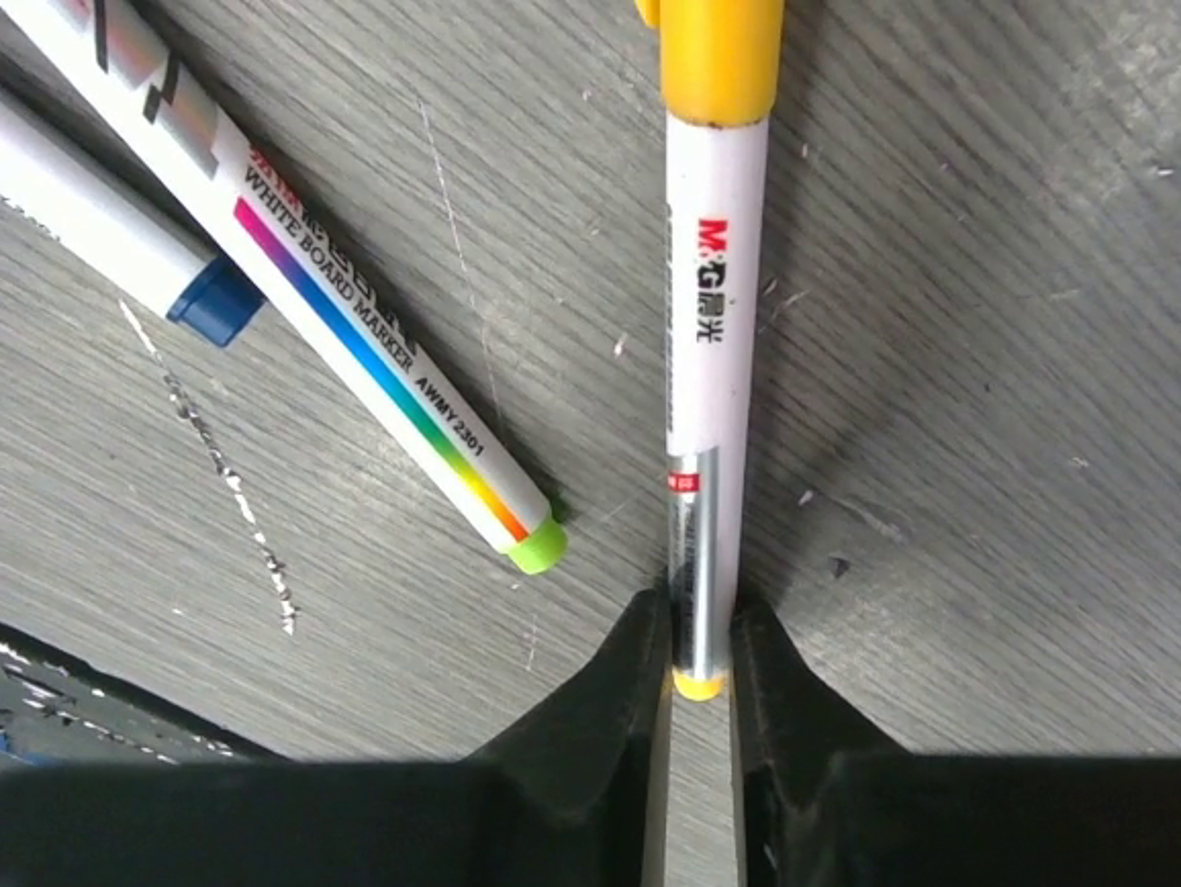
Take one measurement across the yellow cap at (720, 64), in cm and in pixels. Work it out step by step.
True size: about 1.1 cm
Edge pixels: (660, 64), (777, 64)
Apparent size = 777 - 660 = 117 px
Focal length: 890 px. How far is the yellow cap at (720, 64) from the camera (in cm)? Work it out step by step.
Depth = focal length * true size / apparent size = 890 * 1.1 / 117 = 8.4 cm
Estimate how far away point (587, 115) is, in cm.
9.4
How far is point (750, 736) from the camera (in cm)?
8.3
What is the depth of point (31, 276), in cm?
12.5
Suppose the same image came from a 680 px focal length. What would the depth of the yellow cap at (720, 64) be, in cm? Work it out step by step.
Depth = focal length * true size / apparent size = 680 * 1.1 / 117 = 6.4 cm
